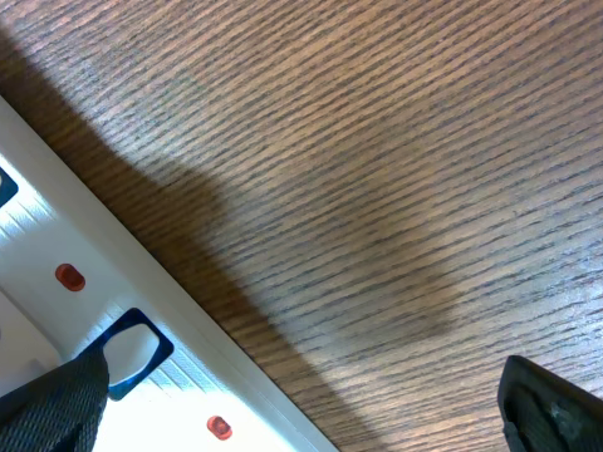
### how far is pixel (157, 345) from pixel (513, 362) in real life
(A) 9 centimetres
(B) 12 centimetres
A

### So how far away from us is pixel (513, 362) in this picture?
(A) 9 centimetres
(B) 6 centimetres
A

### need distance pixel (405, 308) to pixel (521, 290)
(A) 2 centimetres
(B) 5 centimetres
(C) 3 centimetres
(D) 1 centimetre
C

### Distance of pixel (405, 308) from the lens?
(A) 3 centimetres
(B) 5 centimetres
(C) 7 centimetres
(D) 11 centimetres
D

